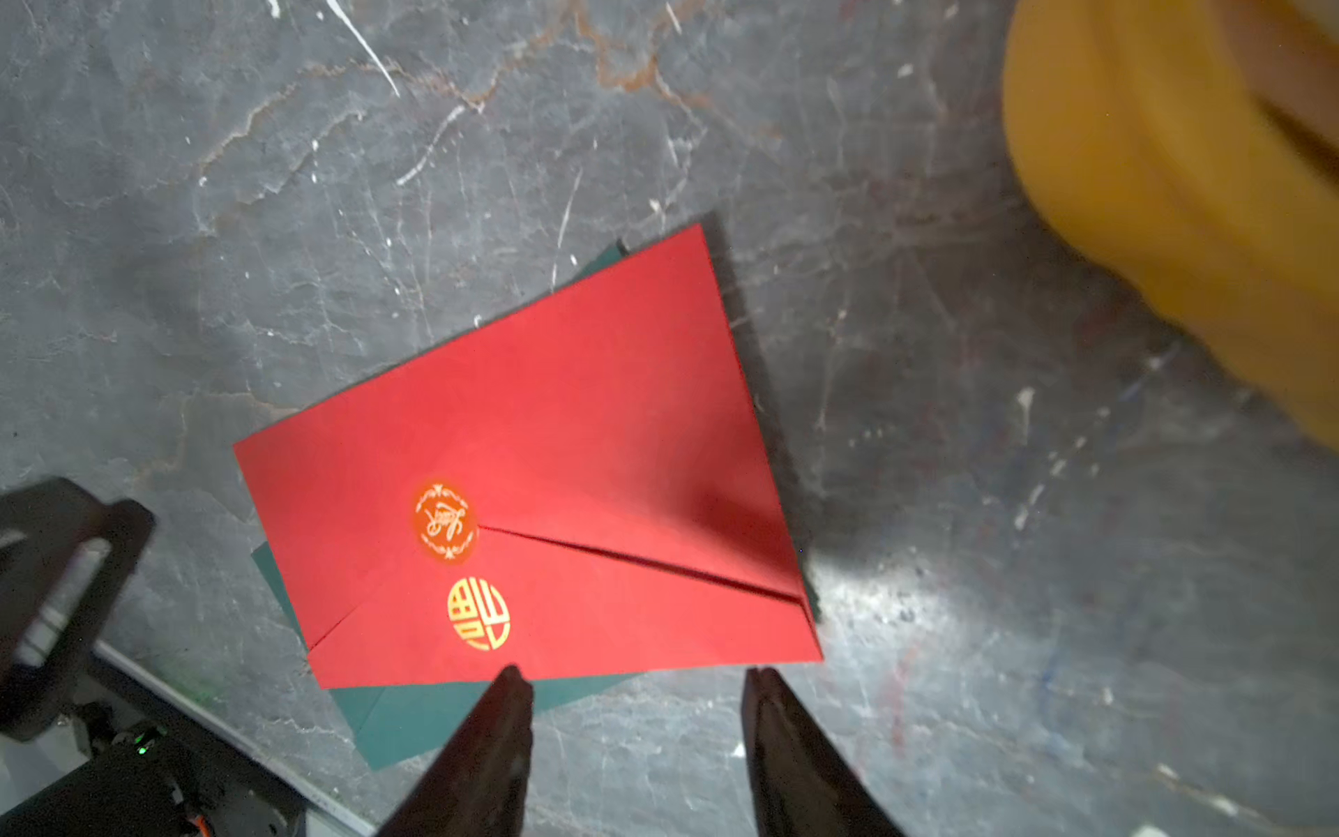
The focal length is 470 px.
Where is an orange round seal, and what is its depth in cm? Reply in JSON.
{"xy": [443, 515], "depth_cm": 16.4}
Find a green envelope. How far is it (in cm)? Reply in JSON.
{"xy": [402, 719], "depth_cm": 19.8}
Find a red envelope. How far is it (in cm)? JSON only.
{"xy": [523, 503], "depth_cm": 15.3}
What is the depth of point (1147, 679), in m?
0.10
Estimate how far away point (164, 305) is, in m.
0.20
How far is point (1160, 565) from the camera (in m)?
0.10
